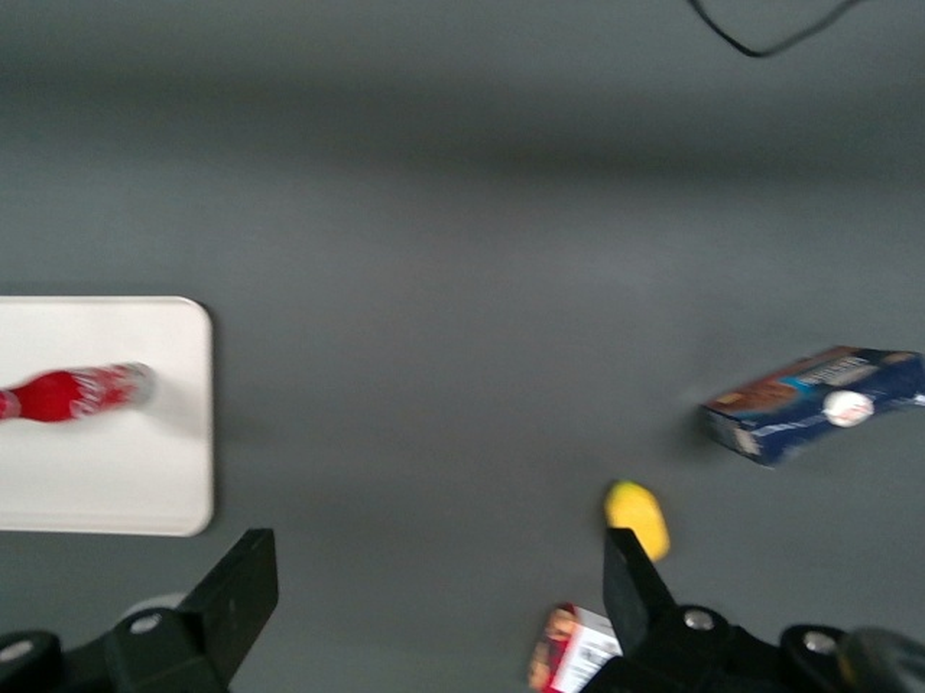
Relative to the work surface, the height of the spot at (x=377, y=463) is 0.0 centimetres.
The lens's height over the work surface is 59.6 centimetres.
